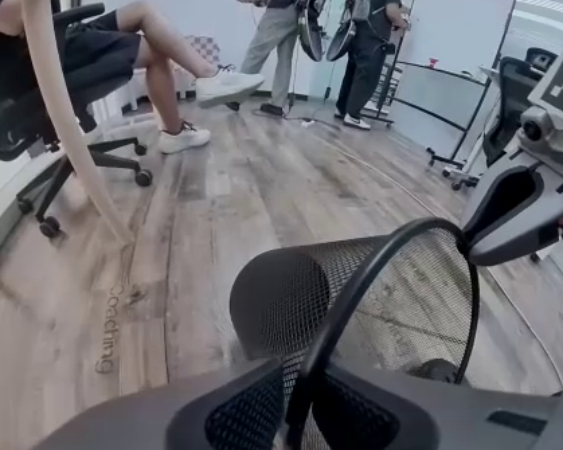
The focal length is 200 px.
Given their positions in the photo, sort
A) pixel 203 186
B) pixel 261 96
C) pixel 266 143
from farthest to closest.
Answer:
pixel 261 96 > pixel 266 143 > pixel 203 186

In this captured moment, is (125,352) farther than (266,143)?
No

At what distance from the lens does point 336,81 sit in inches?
112.26

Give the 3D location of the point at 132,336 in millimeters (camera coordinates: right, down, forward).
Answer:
(-295, 202, 309)

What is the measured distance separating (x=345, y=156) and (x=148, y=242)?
110.1 centimetres

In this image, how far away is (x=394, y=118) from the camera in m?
2.375

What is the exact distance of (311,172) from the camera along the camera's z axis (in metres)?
0.921

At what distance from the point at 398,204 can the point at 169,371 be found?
951 millimetres

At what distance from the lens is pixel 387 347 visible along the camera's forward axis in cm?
34.0

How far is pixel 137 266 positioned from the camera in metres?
0.437

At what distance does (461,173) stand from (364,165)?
97.1 centimetres

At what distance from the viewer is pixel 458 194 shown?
111.7 centimetres

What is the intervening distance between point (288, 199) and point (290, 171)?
0.242 metres

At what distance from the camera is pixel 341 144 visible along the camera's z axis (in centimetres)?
136.9

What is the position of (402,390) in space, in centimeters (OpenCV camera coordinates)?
(4.4, 5.9, 5.1)

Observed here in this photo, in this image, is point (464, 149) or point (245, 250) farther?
point (464, 149)

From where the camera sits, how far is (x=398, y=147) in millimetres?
1687

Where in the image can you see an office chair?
(8, 92)
